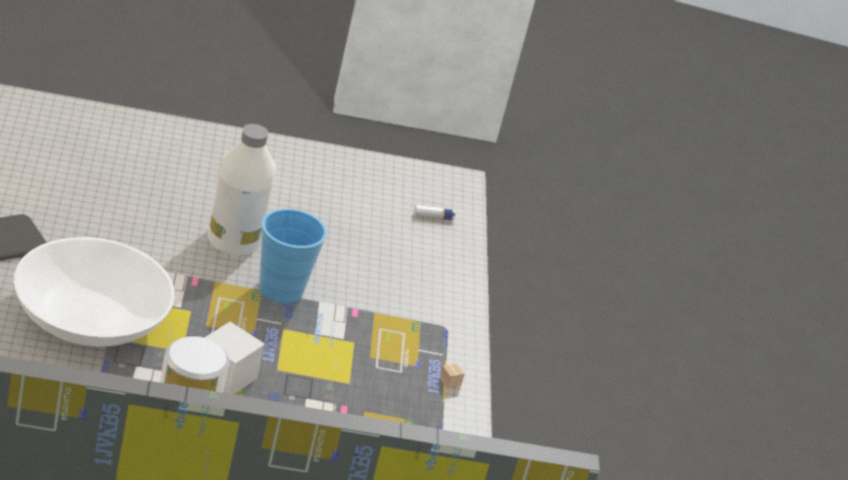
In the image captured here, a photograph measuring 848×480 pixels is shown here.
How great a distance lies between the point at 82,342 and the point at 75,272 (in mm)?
142

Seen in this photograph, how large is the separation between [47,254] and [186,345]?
0.296 m

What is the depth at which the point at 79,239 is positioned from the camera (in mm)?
2479

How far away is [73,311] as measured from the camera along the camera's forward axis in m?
2.438

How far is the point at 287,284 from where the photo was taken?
251.6 centimetres

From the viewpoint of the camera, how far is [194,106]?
4356 millimetres

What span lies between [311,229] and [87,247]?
25.7 centimetres

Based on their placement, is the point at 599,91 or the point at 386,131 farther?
the point at 599,91

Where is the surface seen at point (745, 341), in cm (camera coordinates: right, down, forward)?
(60.1, 19.0, 410.2)

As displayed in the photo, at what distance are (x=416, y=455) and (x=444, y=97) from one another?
2581 mm

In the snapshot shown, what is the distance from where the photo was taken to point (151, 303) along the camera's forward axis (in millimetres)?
2457

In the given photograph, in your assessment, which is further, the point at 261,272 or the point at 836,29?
the point at 836,29

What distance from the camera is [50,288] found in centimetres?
245.4

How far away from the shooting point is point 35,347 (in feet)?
7.815

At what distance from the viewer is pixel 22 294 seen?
7.898 ft

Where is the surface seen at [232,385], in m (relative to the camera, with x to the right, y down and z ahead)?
(-0.207, 0.157, 2.374)

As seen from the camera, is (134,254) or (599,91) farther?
(599,91)
